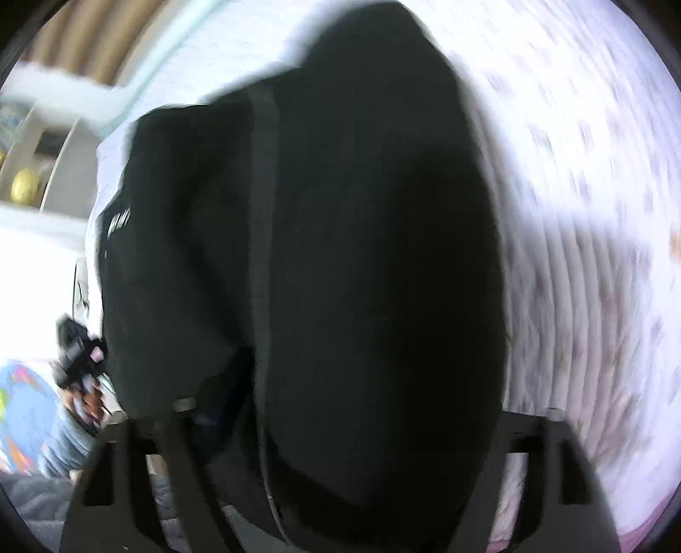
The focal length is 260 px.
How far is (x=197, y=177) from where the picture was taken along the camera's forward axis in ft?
0.45

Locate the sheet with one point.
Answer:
[596,170]

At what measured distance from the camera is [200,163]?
0.445 feet
